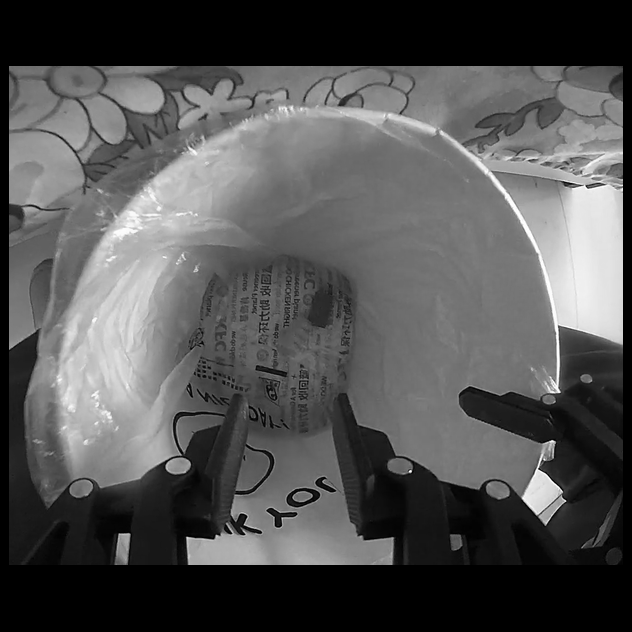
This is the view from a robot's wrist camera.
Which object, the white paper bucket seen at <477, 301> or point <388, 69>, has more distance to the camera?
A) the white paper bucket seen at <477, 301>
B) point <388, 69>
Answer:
A
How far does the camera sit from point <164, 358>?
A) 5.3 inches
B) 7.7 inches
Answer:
B
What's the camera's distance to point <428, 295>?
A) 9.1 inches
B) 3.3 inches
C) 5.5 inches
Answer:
A
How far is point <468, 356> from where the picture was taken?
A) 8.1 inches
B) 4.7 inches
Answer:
A
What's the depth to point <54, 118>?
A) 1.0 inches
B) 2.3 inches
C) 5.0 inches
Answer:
B
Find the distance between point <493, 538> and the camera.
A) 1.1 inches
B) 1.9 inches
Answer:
B
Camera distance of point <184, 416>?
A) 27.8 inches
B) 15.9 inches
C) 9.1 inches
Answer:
C
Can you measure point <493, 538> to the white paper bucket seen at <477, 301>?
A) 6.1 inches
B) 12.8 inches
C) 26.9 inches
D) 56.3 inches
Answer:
A
